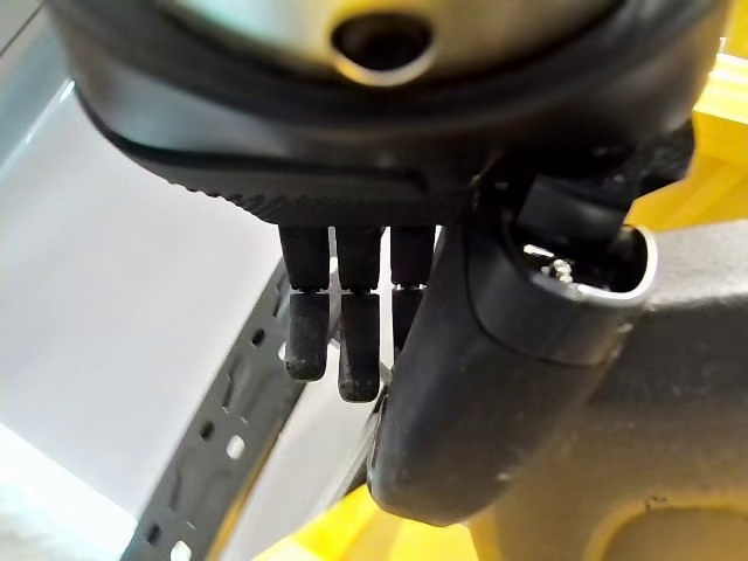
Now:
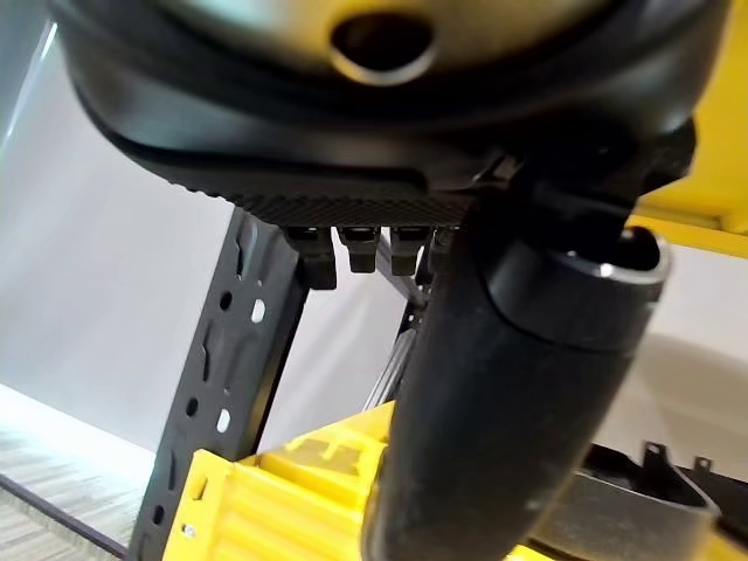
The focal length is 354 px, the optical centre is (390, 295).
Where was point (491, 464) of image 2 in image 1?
on the gripper
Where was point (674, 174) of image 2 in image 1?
on the gripper
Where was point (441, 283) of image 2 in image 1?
on the gripper
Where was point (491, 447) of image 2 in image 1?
on the gripper
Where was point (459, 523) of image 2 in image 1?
on the gripper
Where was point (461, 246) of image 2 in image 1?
on the gripper
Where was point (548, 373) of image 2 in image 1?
on the gripper
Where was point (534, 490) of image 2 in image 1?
on the gripper
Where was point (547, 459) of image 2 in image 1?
on the gripper
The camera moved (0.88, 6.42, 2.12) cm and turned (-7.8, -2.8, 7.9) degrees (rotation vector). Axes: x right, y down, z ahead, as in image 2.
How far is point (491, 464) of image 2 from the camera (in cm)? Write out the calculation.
Match in image 1: it moves with the camera, so can't triangulate
Depth by eye ≈ 6.9 cm
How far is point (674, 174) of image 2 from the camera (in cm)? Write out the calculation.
Match in image 1: it moves with the camera, so can't triangulate
Depth by eye ≈ 6.2 cm
